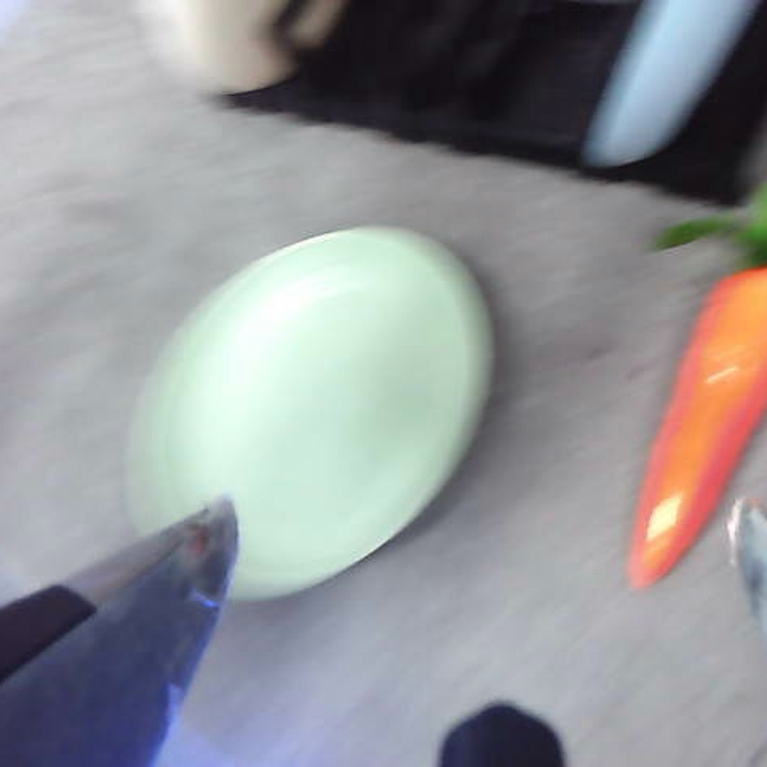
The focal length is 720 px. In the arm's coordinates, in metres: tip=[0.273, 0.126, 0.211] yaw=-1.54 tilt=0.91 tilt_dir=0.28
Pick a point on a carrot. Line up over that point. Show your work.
Carrot: at (718, 408)
Where the gripper would land: (625, 666)
Gap right in the image: about 0.051 m
Gap up in the image: about 0.094 m
Image right, in the arm's axes = (cos(yaw), sin(yaw)) = (cos(-1.54), sin(-1.54)) = (0.031, -1.000)
Image up, in the arm's axes = (-sin(yaw), cos(yaw)) = (1.000, 0.031)
Move = gap right * image right + gap up * image up = 0.051 * (0.031, -1.000) + 0.094 * (1.000, 0.031) = (0.096, -0.048) m
New position = tip + move = (0.273, 0.126) + (0.096, -0.048) = (0.369, 0.078) m
Distance to move = sqrt(0.096^2 + (-0.048)^2) = 0.107 m
Lined up already (within 0.02 m)? 0.107 >= 0.02, so no
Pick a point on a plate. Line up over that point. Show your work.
Plate: at (310, 401)
Where the gripper would land: (625, 666)
Gap right in the image: about -0.164 m
Gap up in the image: about 0.143 m
Image right, in the arm's axes = (cos(yaw), sin(yaw)) = (cos(-1.54), sin(-1.54)) = (0.031, -1.000)
Image up, in the arm's axes = (-sin(yaw), cos(yaw)) = (1.000, 0.031)
Move = gap right * image right + gap up * image up = -0.164 * (0.031, -1.000) + 0.143 * (1.000, 0.031) = (0.138, 0.168) m
New position = tip + move = (0.273, 0.126) + (0.138, 0.168) = (0.411, 0.294) m
Distance to move = sqrt(0.138^2 + 0.168^2) = 0.217 m
Lined up already (within 0.02 m)? 0.217 >= 0.02, so no
